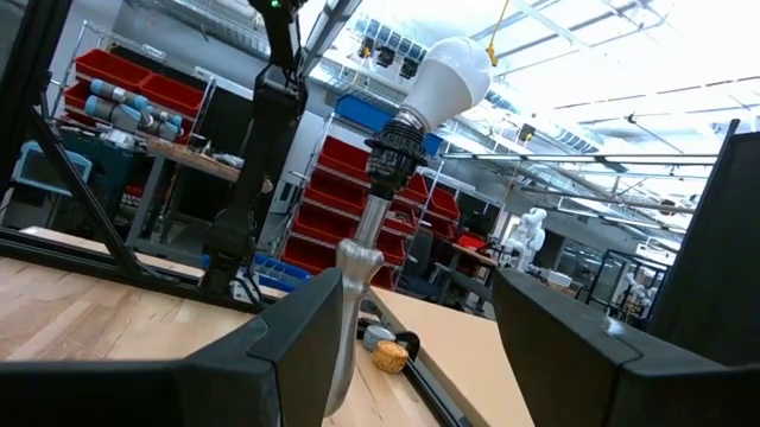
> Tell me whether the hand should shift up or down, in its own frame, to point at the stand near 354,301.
down
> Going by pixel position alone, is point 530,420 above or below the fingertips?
below
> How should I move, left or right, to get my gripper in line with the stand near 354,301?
left
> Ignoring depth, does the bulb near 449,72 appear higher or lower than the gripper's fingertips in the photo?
higher
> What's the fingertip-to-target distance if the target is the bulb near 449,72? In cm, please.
22.7 centimetres
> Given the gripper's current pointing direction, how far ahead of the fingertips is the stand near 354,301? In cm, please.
16.1 centimetres
